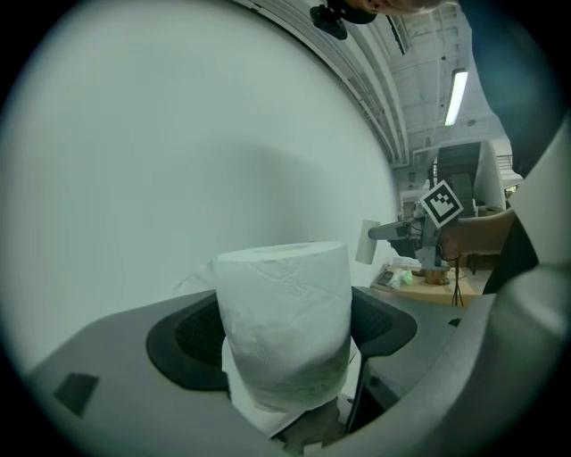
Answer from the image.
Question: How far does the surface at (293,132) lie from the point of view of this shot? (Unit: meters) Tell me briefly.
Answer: Roughly 0.386 metres from the viewpoint.

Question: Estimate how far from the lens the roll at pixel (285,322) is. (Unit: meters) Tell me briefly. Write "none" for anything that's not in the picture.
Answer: 0.054 metres, roughly.

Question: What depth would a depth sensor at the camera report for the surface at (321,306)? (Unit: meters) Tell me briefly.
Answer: Looks like 0.057 metres.

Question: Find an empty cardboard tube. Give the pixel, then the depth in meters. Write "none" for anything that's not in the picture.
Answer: none

